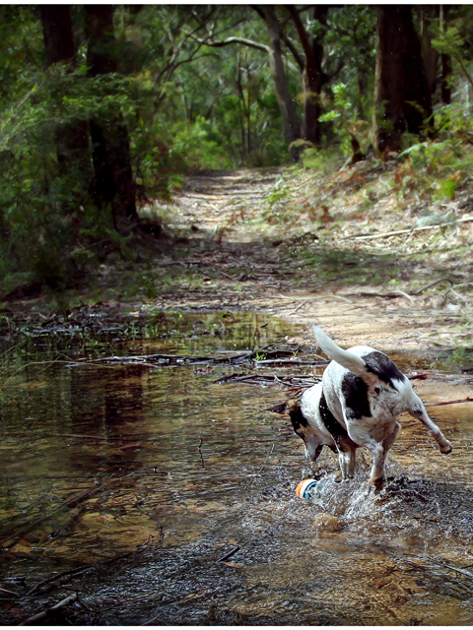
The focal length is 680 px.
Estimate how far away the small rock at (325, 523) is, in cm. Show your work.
Opposite edges: (312, 522), (342, 523)
Physical size ≈ 14.7 cm
Size in pixels = √((342 - 312)² + (523 - 522)²) = 30 px
Distance = focal length · physical size / size in pixels = 680 · 14.7 / 30 = 333.2 cm
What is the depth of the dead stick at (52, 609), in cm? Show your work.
Opposite edges: (22, 625), (77, 594)
Physical size ≈ 24.0 cm
Size in pixels = √((77 - 22)² + (625 - 594)²) = 63 px
Distance = focal length · physical size / size in pixels = 680 · 24.0 / 63 = 259.0 cm
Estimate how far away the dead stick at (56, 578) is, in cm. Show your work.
Opposite edges: (21, 597), (90, 564)
Physical size ≈ 32.3 cm
Size in pixels = √((90 - 21)² + (597 - 564)²) = 76 px
Distance = focal length · physical size / size in pixels = 680 · 32.3 / 76 = 289.0 cm
